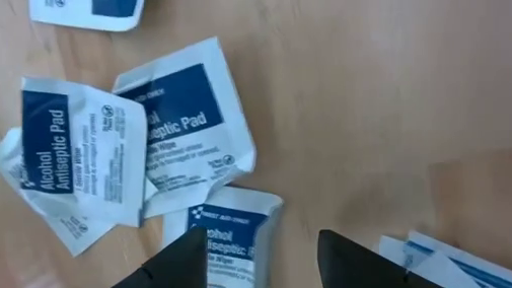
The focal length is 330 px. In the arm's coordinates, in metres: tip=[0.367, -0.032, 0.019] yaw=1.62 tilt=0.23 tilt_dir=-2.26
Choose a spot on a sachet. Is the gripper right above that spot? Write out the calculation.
Sachet: pixel (188, 121)
Where the gripper would land: (267, 238)
Gap right in the image ≈ -0.025 m
Gap up in the image ≈ 0.040 m
Image right, in the arm's axes = (cos(yaw), sin(yaw)) = (cos(1.62), sin(1.62)) = (-0.049, 0.999)
Image up, in the arm's axes = (-sin(yaw), cos(yaw)) = (-0.999, -0.049)
Move = gap right × image right + gap up × image up = -0.025 × (-0.049, 0.999) + 0.040 × (-0.999, -0.049) = (-0.039, -0.027) m
New position = tip + move = (0.367, -0.032) + (-0.039, -0.027) = (0.328, -0.059) m
Distance to move = √((-0.039)² + (-0.027)²) = 0.047 m
Lined up (within 0.02 m)? 0.047 ≥ 0.02, so no
